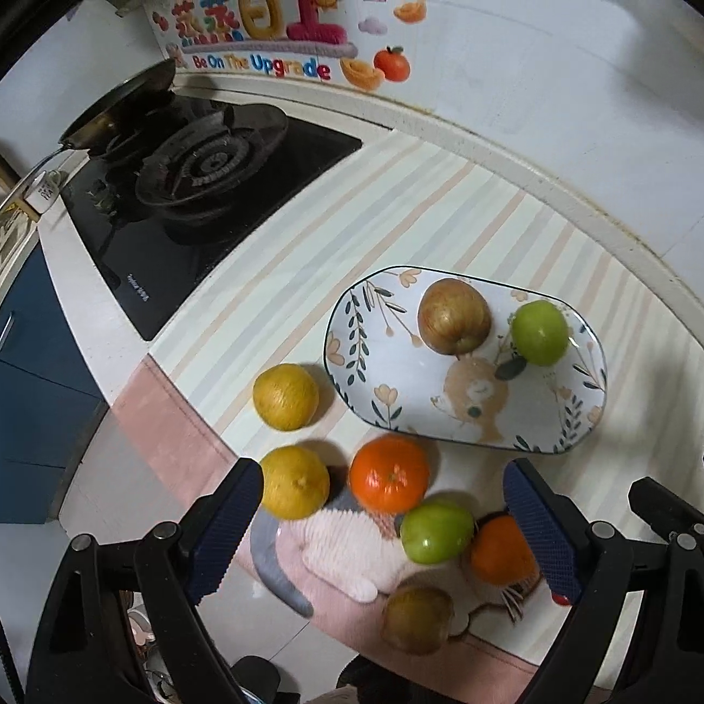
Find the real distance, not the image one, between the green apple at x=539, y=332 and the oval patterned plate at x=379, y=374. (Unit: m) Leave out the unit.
0.150
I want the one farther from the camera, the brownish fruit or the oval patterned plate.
oval patterned plate
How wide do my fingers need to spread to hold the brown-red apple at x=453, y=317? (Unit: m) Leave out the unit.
0.064
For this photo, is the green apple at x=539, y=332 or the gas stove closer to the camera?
green apple
